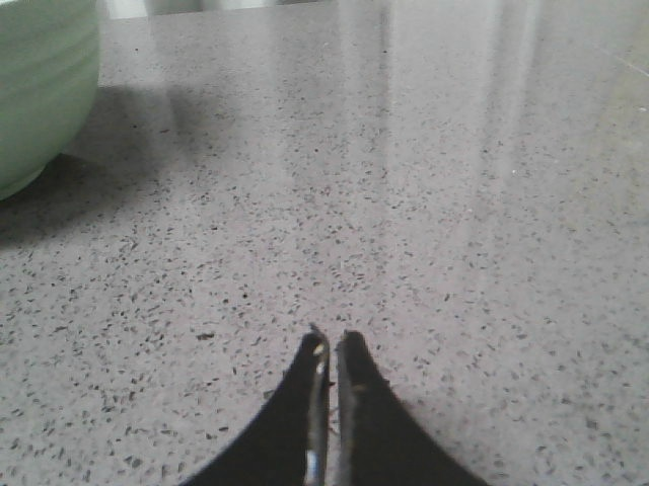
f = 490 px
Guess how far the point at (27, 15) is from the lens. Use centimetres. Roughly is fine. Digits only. 19
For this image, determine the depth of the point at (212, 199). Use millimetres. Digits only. 244
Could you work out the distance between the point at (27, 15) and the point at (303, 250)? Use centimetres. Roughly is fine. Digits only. 14
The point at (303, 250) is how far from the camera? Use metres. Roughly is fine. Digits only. 0.21
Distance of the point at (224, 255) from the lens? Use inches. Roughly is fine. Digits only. 8
